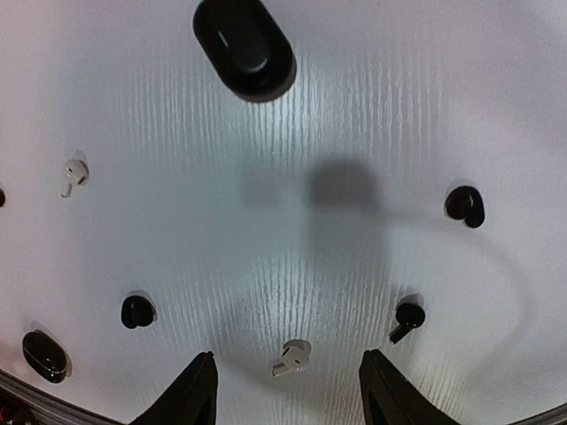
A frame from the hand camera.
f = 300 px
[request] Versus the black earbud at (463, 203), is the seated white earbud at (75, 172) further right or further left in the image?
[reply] left
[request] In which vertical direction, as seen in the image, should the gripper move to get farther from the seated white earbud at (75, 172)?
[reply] down
